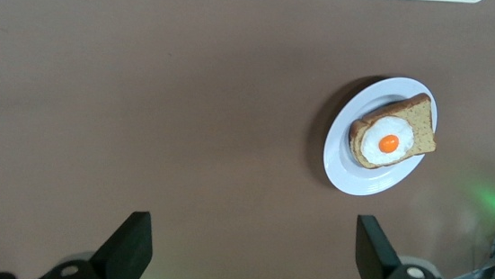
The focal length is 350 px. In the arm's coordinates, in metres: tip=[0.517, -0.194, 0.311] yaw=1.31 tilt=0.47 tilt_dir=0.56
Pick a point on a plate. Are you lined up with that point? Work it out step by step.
Plate: at (344, 163)
Spot straight below the gripper: (181, 60)
Error right in the image ≈ 0.241 m
Error up in the image ≈ -0.203 m
Image right, in the arm's axes = (cos(yaw), sin(yaw)) = (cos(1.31), sin(1.31)) = (0.258, 0.966)
Image up, in the arm's axes = (-sin(yaw), cos(yaw)) = (-0.966, 0.258)
Move = error right × image right + error up × image up = 0.241 × (0.258, 0.966) + (-0.203) × (-0.966, 0.258) = (0.258, 0.180) m
Target = tip + move = (0.517, -0.194) + (0.258, 0.180) = (0.775, -0.014) m
Distance to move = √(0.258² + 0.180²) = 0.315 m
Lined up (within 0.02 m)? 0.315 ≥ 0.02, so no
